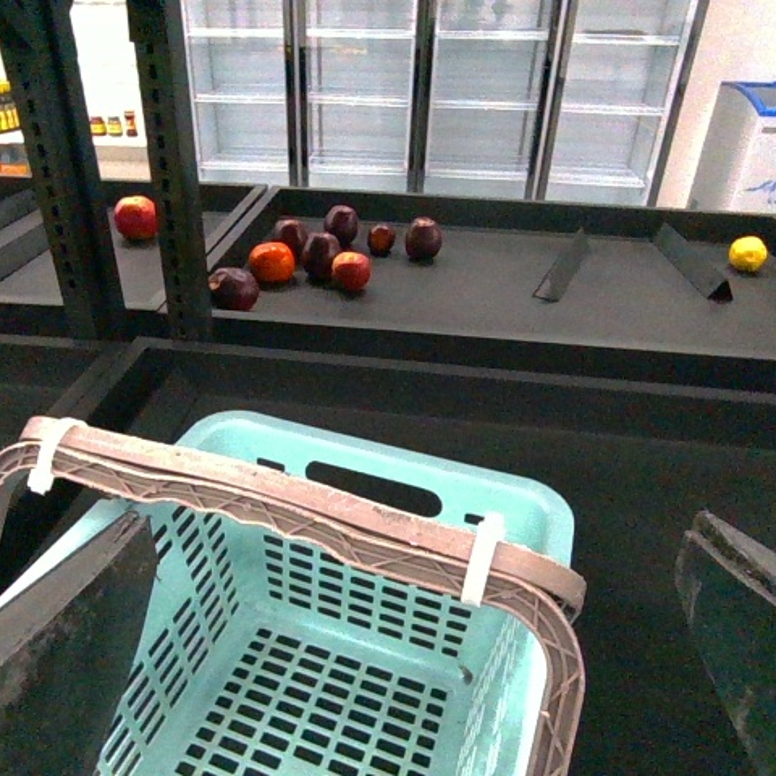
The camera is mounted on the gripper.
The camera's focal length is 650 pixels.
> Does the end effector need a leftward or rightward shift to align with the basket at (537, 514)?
right
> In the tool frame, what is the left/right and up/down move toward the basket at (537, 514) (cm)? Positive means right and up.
(11.5, -21.6)
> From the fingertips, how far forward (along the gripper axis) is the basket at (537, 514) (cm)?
25.6
